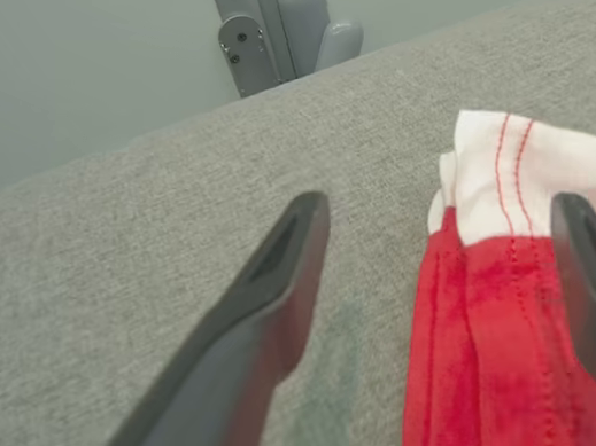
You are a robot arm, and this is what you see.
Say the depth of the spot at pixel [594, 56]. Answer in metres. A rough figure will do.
Roughly 0.19 m.

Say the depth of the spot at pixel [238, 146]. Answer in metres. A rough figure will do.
Roughly 0.20 m.

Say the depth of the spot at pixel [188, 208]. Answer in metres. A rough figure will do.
Roughly 0.18 m.

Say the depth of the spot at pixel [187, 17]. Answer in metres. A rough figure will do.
Roughly 0.46 m.

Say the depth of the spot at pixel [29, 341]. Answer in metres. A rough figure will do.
Roughly 0.16 m.

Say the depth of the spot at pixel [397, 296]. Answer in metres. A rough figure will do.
Roughly 0.14 m.

